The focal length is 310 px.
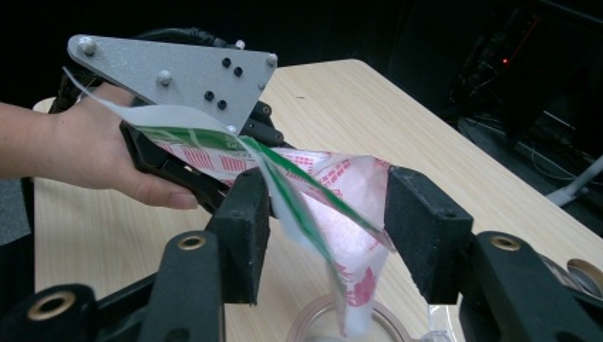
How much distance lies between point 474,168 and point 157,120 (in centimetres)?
47.7

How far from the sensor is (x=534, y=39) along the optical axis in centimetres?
157.9

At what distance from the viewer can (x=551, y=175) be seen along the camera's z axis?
1.528 m

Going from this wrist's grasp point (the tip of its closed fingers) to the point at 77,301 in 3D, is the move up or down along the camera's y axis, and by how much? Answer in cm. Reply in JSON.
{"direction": "down", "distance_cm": 1.6}

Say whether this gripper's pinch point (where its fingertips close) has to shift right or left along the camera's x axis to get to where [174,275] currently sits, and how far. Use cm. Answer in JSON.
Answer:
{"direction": "left", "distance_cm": 3.2}

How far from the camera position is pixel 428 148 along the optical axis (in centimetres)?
49.1

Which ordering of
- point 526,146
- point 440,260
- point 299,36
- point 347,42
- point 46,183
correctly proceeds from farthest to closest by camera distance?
point 526,146 → point 347,42 → point 299,36 → point 46,183 → point 440,260

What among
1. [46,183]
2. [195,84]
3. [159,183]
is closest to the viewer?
[195,84]

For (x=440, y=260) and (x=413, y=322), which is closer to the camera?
(x=440, y=260)

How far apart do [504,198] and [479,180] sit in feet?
0.131

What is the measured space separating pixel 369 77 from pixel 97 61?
58.6 centimetres

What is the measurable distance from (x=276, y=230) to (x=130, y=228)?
0.151m

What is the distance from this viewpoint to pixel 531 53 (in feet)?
5.159

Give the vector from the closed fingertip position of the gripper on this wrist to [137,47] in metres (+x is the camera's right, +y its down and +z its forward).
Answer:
(-0.072, -0.054, 0.007)

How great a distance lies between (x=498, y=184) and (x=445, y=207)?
459mm

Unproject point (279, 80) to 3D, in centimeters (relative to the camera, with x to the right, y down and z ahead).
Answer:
(-4.0, -16.8, 57.6)

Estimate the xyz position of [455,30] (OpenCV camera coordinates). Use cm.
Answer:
(70.8, -64.0, 140.5)

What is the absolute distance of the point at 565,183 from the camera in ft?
4.915

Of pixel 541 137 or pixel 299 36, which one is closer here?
pixel 299 36

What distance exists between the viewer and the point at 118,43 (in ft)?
0.379

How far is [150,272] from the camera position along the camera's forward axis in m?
0.286

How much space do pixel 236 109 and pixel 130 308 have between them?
0.345 feet

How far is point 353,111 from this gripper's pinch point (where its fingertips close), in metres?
0.444

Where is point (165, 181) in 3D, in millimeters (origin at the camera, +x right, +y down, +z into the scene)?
(-84, 7, 191)

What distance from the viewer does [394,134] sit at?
1.655 ft

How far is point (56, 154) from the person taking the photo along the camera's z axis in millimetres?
200
